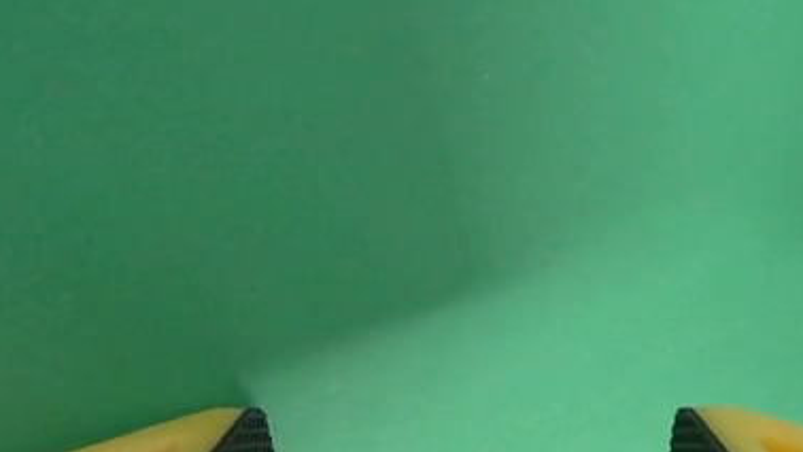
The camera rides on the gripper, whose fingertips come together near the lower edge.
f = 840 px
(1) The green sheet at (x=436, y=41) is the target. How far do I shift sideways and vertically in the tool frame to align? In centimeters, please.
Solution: left by 0.3 centimeters, then up by 4.0 centimeters
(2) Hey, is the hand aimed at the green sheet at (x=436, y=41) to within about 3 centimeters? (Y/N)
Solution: N
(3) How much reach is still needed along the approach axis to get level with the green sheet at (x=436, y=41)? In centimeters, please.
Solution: 2.3 centimeters
